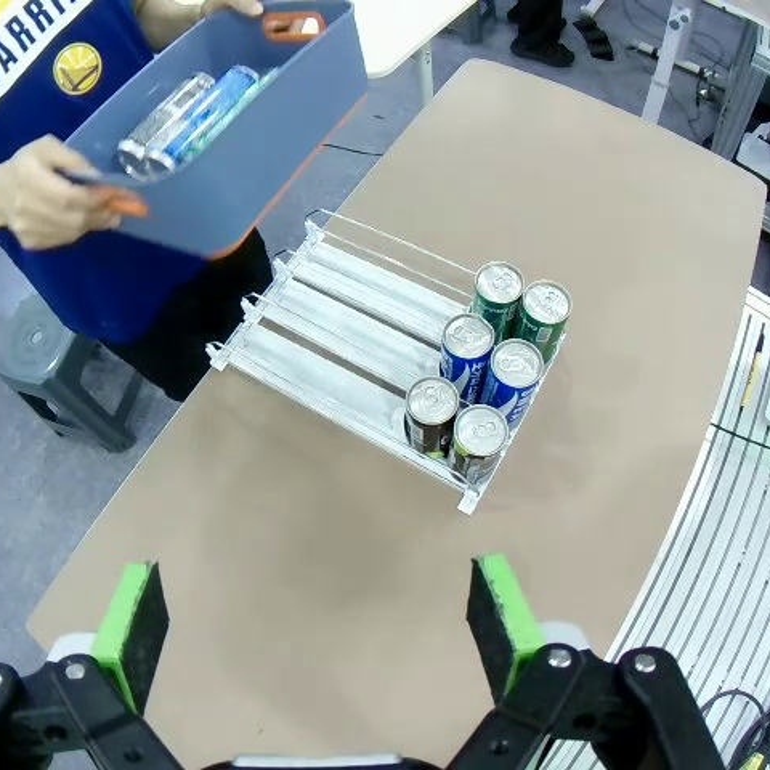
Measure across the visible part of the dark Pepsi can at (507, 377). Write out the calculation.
True size ≈ 4.7 cm
Endpoints: (490, 370), (534, 390)
Size in the image = √((534 - 490)² + (390 - 370)²) = 48 px
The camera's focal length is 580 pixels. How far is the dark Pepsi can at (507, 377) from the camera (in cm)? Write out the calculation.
Distance from the camera = focal length × true size / size in the image = 580 × 4.7 / 48 = 56.8 cm
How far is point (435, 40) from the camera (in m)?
2.383
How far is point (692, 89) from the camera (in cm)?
201.6
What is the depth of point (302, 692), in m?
0.572
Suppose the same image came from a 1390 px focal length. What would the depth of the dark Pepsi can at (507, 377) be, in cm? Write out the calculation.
Distance from the camera = focal length × true size / size in the image = 1390 × 4.7 / 48 = 136.1 cm
